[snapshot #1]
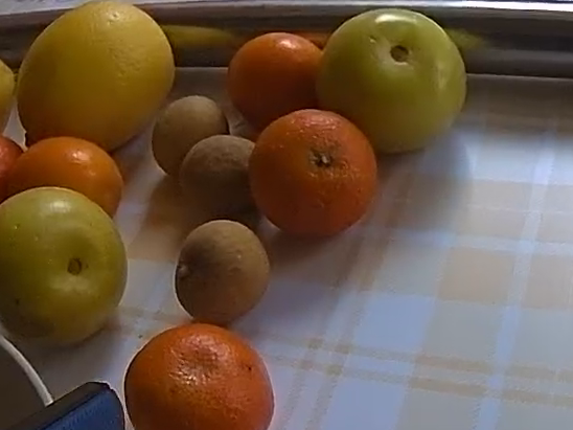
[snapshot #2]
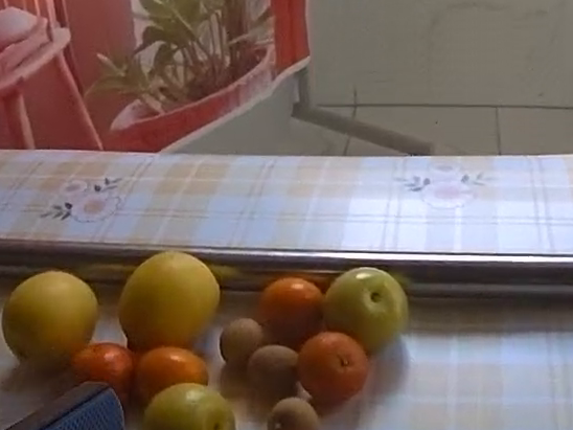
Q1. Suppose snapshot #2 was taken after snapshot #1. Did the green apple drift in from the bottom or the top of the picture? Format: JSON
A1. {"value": "the top"}

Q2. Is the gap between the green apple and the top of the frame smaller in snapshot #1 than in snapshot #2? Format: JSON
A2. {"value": "yes"}

